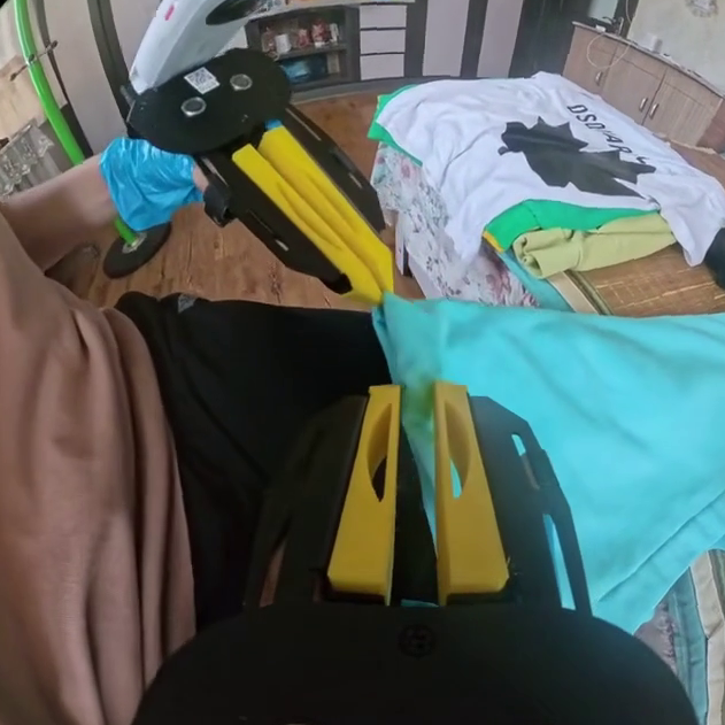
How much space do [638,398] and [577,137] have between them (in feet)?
2.100

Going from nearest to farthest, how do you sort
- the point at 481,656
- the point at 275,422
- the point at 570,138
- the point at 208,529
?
the point at 481,656
the point at 208,529
the point at 275,422
the point at 570,138

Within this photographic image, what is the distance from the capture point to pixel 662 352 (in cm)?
29.1

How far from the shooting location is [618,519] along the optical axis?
0.215m

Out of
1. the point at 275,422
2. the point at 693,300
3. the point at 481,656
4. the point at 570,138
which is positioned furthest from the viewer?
the point at 570,138

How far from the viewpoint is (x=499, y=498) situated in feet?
0.228

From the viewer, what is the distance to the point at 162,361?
25.4 centimetres

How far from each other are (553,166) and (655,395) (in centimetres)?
42.0

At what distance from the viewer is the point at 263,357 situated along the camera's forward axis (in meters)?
0.268

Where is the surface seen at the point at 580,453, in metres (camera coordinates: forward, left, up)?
(0.234, -0.191, -0.079)

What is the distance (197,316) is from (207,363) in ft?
0.206

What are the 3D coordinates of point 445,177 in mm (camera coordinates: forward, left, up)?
(575, -151, 372)

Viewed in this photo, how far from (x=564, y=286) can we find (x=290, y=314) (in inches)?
14.51

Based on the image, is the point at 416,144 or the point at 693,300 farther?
the point at 416,144

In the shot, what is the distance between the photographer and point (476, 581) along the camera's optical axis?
2.09 inches

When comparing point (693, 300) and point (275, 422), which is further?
point (693, 300)

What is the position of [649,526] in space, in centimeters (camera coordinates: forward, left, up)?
(21.0, -28.3, -16.2)

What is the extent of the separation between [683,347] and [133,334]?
0.629 metres

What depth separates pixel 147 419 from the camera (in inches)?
8.29

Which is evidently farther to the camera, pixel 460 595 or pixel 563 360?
pixel 563 360

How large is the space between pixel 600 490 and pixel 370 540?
276mm

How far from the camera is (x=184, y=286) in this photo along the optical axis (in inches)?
55.82

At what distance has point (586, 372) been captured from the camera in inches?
10.53
